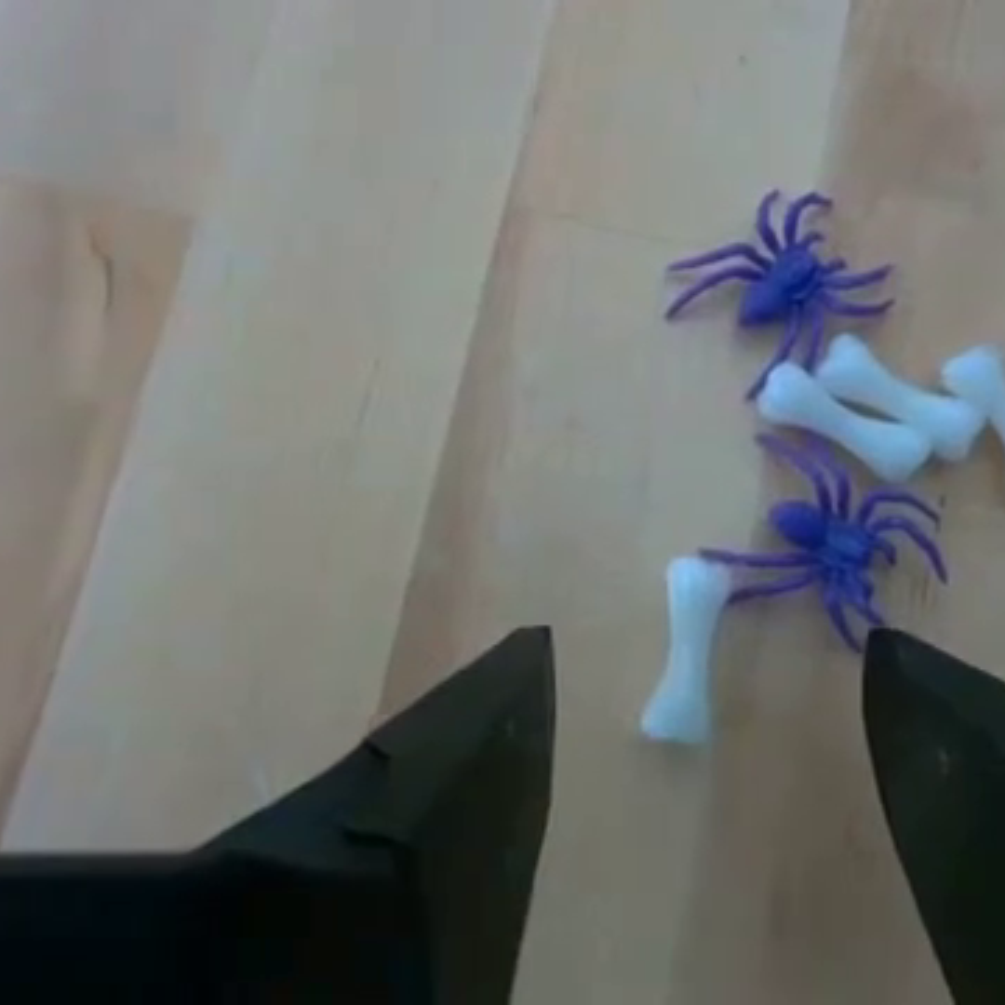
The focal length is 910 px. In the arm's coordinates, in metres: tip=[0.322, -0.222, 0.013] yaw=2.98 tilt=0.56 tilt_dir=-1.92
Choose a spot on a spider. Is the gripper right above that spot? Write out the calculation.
Spider: pixel (836, 534)
Spot straight below the gripper: (691, 671)
Offset right in the image ≈ 0.021 m
Offset up in the image ≈ 0.020 m
Image right, in the arm's axes = (cos(yaw), sin(yaw)) = (cos(2.98), sin(2.98)) = (-0.987, 0.161)
Image up, in the arm's axes = (-sin(yaw), cos(yaw)) = (-0.161, -0.987)
Move = offset right · image right + offset up · image up = 0.021 · (-0.987, 0.161) + 0.020 · (-0.161, -0.987) = (-0.024, -0.016) m
Target = tip + move = (0.322, -0.222) + (-0.024, -0.016) = (0.298, -0.238) m
Length of the move = √((-0.024)² + (-0.016)²) = 0.029 m
Lined up (within 0.02 m)? 0.029 ≥ 0.02, so no
